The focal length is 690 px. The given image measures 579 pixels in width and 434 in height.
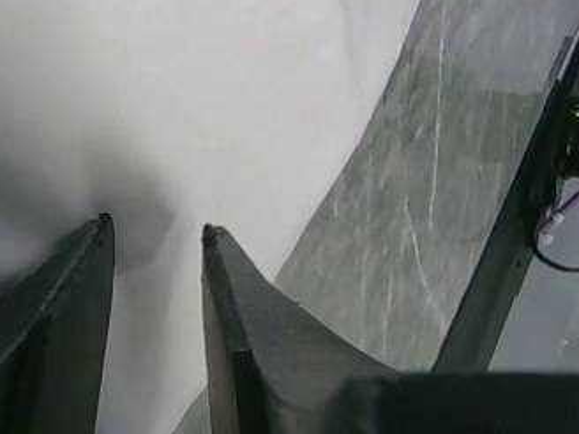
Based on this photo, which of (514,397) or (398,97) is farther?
(398,97)

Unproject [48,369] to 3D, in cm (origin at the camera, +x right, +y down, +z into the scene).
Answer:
(-3.0, 1.9, 8.4)

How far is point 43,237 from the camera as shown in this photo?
13.1 cm

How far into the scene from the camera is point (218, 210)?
0.183m

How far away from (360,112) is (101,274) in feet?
0.430

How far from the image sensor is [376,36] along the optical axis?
9.47 inches

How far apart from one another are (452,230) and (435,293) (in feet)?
0.123

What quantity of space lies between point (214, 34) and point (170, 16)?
0.69 inches

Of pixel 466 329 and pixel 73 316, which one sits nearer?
pixel 73 316

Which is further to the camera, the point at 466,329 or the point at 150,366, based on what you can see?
the point at 466,329

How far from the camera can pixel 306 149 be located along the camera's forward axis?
21.5cm

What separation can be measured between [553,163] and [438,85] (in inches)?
10.69

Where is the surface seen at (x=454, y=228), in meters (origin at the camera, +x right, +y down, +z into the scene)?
(0.092, 0.006, 0.414)

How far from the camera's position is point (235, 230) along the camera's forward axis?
193mm

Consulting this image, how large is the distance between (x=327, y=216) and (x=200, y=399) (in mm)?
84

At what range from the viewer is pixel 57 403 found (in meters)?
0.091

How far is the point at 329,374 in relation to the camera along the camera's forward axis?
0.245ft

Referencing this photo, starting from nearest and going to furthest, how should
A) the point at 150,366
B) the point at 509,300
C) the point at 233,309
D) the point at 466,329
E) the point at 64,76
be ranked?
the point at 233,309 → the point at 64,76 → the point at 150,366 → the point at 466,329 → the point at 509,300

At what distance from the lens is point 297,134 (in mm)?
207

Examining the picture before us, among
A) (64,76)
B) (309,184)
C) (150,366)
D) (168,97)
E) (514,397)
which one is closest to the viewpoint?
(514,397)

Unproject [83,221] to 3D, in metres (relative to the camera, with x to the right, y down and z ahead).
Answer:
(-0.042, 0.001, 0.139)

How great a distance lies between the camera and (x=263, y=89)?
185 mm

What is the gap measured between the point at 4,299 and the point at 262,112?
0.106m
